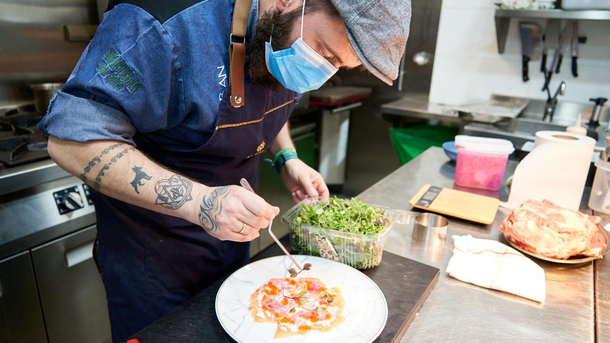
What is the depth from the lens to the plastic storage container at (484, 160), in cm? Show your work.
Edge pixels: (456, 147), (514, 147)
Physical size parallel to the image plane ≈ 23.8 cm
Size in pixels = 514 − 456 = 58 px
Focal length ≈ 410 px
Distance from the camera = focal length × physical size ÷ size in pixels = 410 × 23.8 ÷ 58 = 168.2 cm
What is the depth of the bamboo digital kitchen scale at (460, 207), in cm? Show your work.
Edge pixels: (414, 194), (496, 212)
Physical size parallel to the image plane ≈ 30.5 cm
Size in pixels = √((496 − 414)² + (212 − 194)²) = 84 px
Distance from the camera = focal length × physical size ÷ size in pixels = 410 × 30.5 ÷ 84 = 148.9 cm
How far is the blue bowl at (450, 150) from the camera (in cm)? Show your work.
Edge pixels: (446, 141), (454, 162)
Physical size parallel to the image plane ≈ 11.0 cm
Size in pixels = √((454 − 446)² + (162 − 141)²) = 22 px
Distance from the camera = focal length × physical size ÷ size in pixels = 410 × 11.0 ÷ 22 = 205.0 cm
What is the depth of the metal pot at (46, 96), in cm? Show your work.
Edge pixels: (29, 86), (62, 86)
Physical size parallel to the image plane ≈ 16.0 cm
Size in pixels = 62 − 29 = 33 px
Distance from the camera = focal length × physical size ÷ size in pixels = 410 × 16.0 ÷ 33 = 198.8 cm
